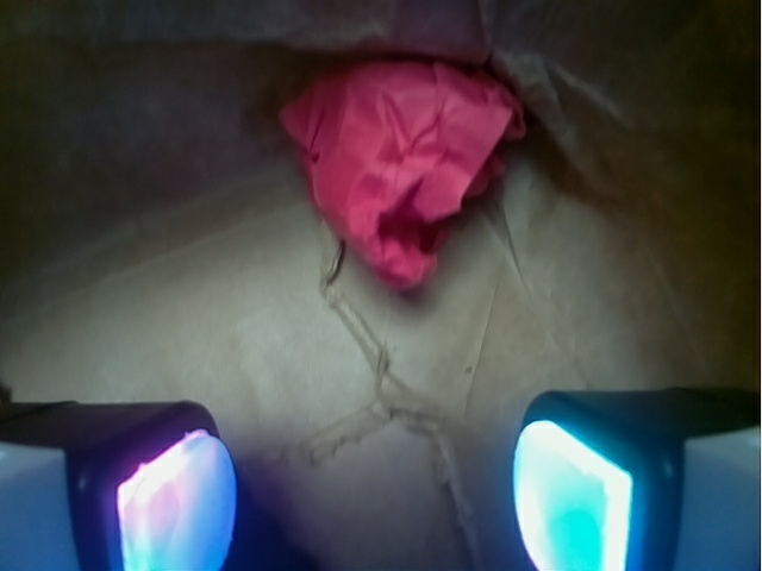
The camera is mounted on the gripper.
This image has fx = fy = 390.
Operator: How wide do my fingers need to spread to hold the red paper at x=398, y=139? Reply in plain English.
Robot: The estimated width of the red paper at x=398, y=139 is 4 centimetres.
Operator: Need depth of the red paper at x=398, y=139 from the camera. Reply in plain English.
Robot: The red paper at x=398, y=139 lies at roughly 7 centimetres from the camera.
